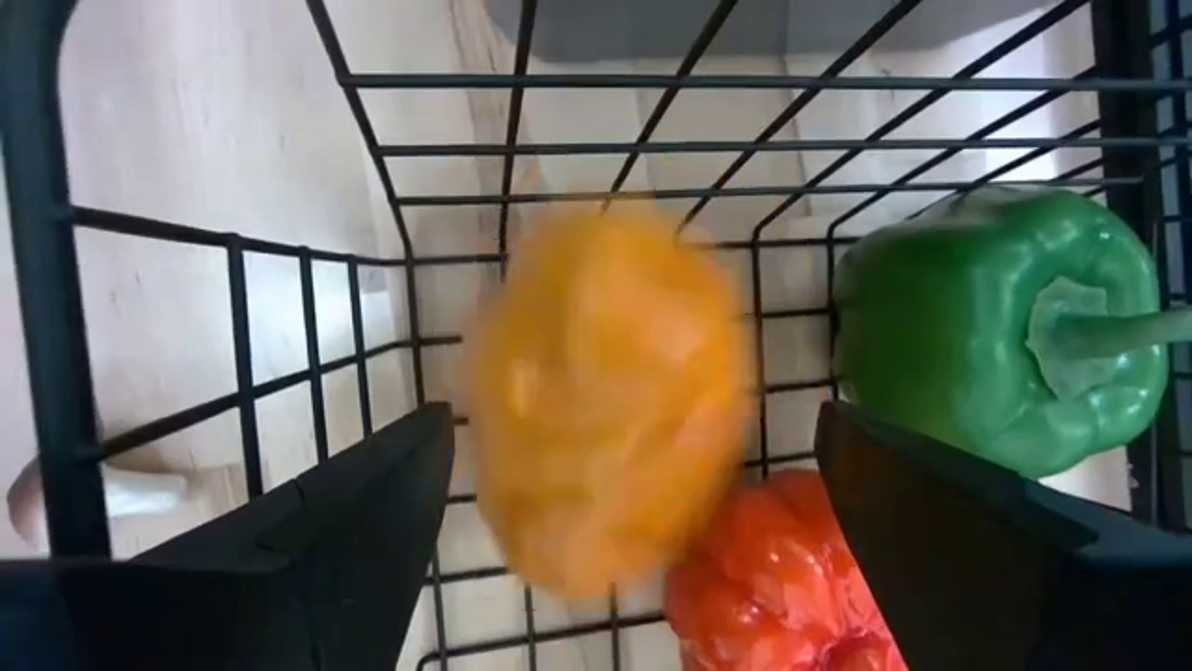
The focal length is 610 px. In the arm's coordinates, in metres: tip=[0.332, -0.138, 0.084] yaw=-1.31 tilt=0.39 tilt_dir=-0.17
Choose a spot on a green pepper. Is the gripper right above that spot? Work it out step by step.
Green pepper: at (1008, 328)
Going straight down, the gripper lands at: (636, 425)
Offset right in the picture ≈ 0.091 m
Offset up in the picture ≈ 0.018 m
Picture right, in the arm's axes = (cos(yaw), sin(yaw)) = (cos(-1.31), sin(-1.31)) = (0.258, -0.966)
Picture up, in the arm's axes = (-sin(yaw), cos(yaw)) = (0.966, 0.258)
Move = offset right · picture right + offset up · picture up = 0.091 · (0.258, -0.966) + 0.018 · (0.966, 0.258) = (0.041, -0.083) m
New position = tip + move = (0.332, -0.138) + (0.041, -0.083) = (0.373, -0.221) m
Distance to move = √(0.041² + (-0.083)²) = 0.093 m
Lined up (within 0.02 m)? 0.093 ≥ 0.02, so no
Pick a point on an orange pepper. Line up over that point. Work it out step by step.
Orange pepper: at (772, 608)
Going straight down, the gripper lands at: (636, 425)
Offset right in the picture ≈ 0.041 m
Offset up in the picture ≈ -0.051 m
Picture right, in the arm's axes = (cos(yaw), sin(yaw)) = (cos(-1.31), sin(-1.31)) = (0.258, -0.966)
Picture up, in the arm's axes = (-sin(yaw), cos(yaw)) = (0.966, 0.258)
Move = offset right · picture right + offset up · picture up = 0.041 · (0.258, -0.966) + (-0.051) · (0.966, 0.258) = (-0.039, -0.053) m
New position = tip + move = (0.332, -0.138) + (-0.039, -0.053) = (0.293, -0.191) m
Distance to move = √((-0.039)² + (-0.053)²) = 0.066 m
Lined up already (within 0.02 m)? 0.066 ≥ 0.02, so no
